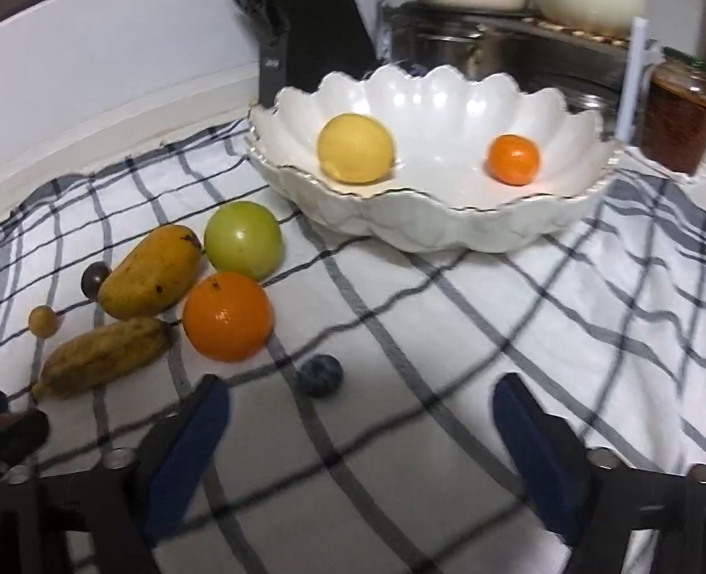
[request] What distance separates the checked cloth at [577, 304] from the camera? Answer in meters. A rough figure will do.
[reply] 0.21
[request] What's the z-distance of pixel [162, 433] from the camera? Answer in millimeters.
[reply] 80
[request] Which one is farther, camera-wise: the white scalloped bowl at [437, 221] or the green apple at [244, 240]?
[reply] green apple
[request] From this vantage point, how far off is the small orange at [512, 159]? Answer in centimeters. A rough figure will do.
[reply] 28
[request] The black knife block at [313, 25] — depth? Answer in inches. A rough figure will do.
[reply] 16
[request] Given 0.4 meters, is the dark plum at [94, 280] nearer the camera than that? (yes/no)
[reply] yes
